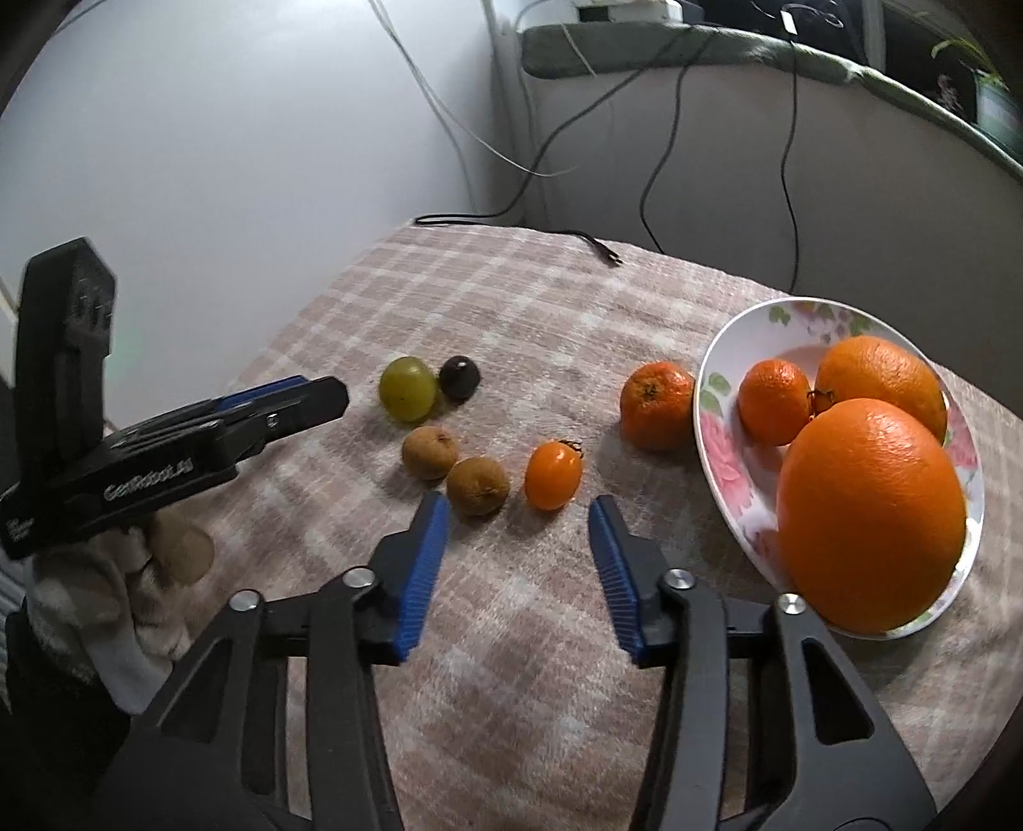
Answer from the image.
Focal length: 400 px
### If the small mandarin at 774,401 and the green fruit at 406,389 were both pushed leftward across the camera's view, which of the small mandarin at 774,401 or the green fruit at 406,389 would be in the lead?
the green fruit

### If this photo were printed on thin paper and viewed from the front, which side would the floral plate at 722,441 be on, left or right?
right

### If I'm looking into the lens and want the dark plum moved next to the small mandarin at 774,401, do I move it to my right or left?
left

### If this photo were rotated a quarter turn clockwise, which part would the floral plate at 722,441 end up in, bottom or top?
bottom

